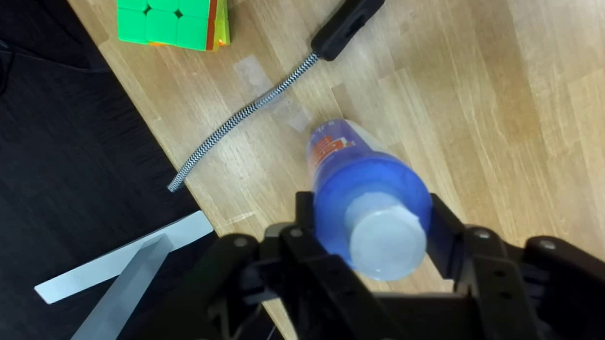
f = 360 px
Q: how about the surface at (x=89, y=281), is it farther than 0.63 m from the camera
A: Yep.
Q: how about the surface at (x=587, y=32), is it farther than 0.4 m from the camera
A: Nope.
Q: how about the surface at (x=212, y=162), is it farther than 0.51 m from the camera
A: Nope.
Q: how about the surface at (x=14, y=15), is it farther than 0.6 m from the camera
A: Yep.
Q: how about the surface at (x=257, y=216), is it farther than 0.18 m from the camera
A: Yep.
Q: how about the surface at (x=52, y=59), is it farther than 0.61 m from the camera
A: Yep.
